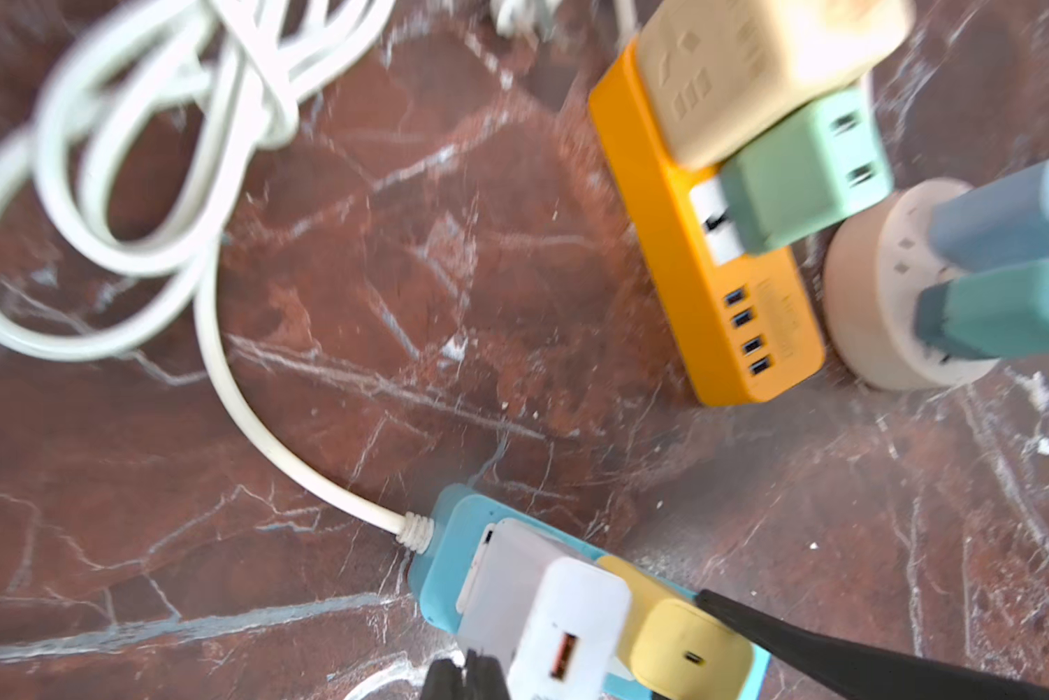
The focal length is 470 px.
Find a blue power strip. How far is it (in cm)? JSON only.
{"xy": [465, 510], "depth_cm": 17.6}
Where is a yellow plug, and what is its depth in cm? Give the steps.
Position in the image: (685, 656)
Opposite edges: (636, 680), (687, 599)
Span in the image = sqrt((687 - 636)^2 + (680 - 599)^2) = 96 px
Actual span ≈ 2.8 cm
Distance from the camera = focal length * actual span / span in the image = 470 * 2.8 / 96 = 13.7 cm
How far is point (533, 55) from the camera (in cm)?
22.2
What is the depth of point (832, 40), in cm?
14.7
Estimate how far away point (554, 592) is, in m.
0.130
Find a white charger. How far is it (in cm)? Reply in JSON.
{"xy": [545, 606], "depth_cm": 12.9}
